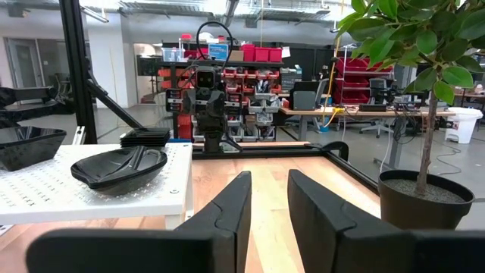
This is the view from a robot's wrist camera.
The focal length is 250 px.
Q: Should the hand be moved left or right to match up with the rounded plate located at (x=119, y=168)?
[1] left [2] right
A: 1
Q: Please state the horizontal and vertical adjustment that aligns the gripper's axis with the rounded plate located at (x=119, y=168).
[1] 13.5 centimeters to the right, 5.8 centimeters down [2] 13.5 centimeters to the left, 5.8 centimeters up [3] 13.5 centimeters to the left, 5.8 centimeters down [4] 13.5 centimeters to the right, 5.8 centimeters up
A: 3
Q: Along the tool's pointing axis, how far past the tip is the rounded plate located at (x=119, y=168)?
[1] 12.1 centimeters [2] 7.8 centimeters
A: 1
